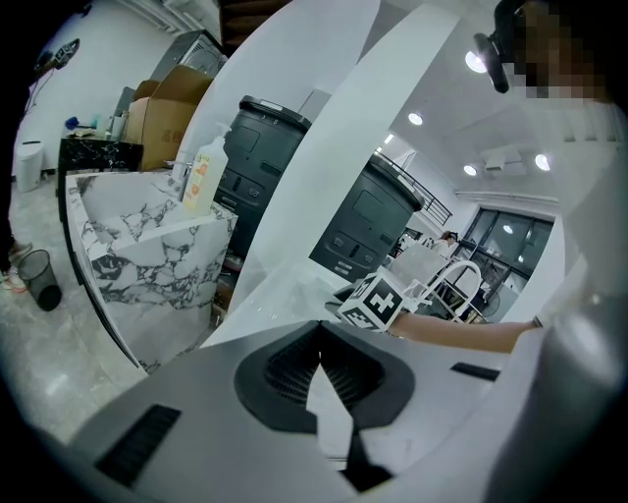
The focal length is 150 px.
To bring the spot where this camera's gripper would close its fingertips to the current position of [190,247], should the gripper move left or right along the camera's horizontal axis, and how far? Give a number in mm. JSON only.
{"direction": "left", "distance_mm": 351}

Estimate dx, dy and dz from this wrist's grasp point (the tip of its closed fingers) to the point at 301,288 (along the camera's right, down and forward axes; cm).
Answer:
(-4.9, 5.3, 28.5)

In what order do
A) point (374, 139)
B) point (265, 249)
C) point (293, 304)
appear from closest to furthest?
point (293, 304) → point (374, 139) → point (265, 249)

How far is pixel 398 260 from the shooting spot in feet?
4.895

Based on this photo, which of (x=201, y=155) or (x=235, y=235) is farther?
(x=235, y=235)

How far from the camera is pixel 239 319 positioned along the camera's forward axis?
20.8cm

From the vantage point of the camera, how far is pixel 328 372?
0.293 ft

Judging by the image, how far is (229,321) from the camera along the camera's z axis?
192 mm

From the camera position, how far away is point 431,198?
17.979 ft

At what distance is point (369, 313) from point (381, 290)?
0.130 feet

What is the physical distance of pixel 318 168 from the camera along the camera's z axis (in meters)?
0.426

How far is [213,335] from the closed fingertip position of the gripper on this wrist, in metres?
0.169

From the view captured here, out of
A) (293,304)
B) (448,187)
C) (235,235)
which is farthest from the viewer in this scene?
(448,187)

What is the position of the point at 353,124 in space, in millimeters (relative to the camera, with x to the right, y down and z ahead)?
(114, -385, 369)

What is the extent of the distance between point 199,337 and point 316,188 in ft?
3.178

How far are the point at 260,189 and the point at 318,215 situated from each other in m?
0.490

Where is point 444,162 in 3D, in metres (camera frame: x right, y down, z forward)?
(5.123, -3.503, 4.353)

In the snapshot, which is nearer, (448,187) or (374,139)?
(374,139)

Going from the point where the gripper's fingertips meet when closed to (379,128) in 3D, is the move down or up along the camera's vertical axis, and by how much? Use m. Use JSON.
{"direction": "up", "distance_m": 0.430}

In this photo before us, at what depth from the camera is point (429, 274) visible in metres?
1.141

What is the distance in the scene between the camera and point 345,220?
0.770m

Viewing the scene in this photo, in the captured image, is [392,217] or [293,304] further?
[392,217]

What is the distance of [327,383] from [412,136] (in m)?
7.035

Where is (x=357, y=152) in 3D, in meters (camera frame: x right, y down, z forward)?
(0.125, -0.296, 0.398)

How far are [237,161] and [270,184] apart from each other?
9.28 inches

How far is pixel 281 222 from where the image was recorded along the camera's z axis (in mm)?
492

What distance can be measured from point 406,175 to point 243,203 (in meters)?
6.868
